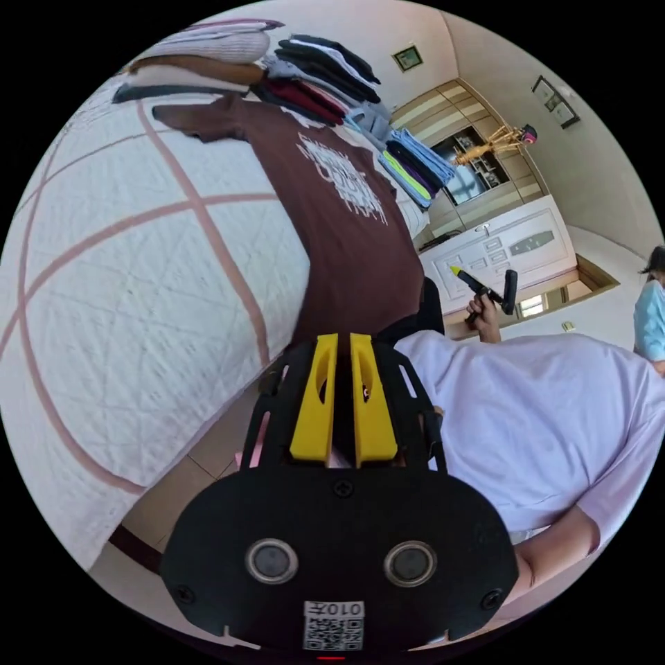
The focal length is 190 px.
- In terms of depth, which comes first from the camera: pixel (218, 219) or pixel (237, 420)? Reply in plain English.
- Pixel (218, 219) is closer to the camera.
- Work out how far pixel (326, 217) is from the camera's viewpoint. Reply in plain English.
- Its depth is about 28 cm.
- Depth reading at pixel (324, 269)? Reply in plain English.
- It's about 26 cm away.
- I'm trying to figure out if pixel (418, 224) or pixel (219, 330) is closer to the camera. Which? Reply in plain English.
- Pixel (219, 330), it seems.
- the depth at pixel (436, 263)? Reply in plain English.
- About 236 cm.
